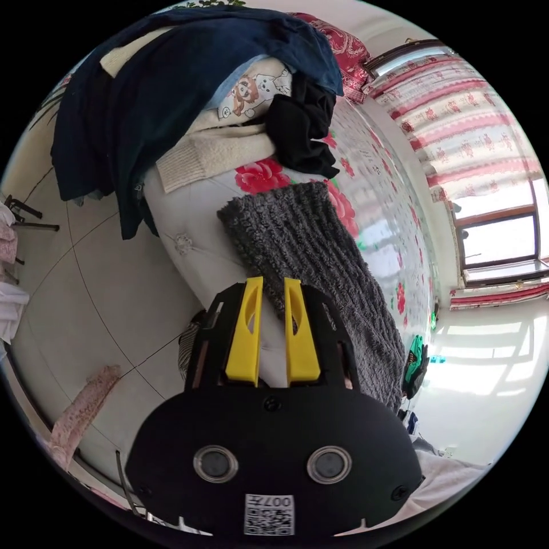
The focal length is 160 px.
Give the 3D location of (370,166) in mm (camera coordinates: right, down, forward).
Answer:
(490, -593, 634)

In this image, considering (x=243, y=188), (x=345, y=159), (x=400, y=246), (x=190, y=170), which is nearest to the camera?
(x=190, y=170)

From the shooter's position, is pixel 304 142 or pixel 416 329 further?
pixel 416 329

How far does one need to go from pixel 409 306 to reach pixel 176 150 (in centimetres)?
109.9

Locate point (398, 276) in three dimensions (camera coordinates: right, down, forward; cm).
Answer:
(55.4, -1.4, 61.1)

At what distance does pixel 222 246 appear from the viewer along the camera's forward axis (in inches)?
8.95

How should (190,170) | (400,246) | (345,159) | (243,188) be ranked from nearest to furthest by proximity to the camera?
(190,170) → (243,188) → (345,159) → (400,246)

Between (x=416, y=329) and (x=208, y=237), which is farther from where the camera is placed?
(x=416, y=329)

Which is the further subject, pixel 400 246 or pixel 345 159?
pixel 400 246

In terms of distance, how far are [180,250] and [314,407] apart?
0.24m

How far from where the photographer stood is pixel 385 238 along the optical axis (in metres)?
0.56

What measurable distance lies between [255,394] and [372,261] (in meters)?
0.53

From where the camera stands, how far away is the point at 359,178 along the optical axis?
20.31 inches

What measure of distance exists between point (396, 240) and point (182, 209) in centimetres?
86.6

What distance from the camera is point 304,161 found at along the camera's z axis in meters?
0.31

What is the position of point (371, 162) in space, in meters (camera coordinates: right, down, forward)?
(0.529, -0.651, 0.664)

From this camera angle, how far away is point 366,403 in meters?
0.04

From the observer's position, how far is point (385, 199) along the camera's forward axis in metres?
0.66

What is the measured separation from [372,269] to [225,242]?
1.440 ft

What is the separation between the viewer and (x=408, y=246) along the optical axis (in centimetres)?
79.1

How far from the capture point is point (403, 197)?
0.95 metres

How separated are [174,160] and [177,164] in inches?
0.46

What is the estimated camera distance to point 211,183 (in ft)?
0.72
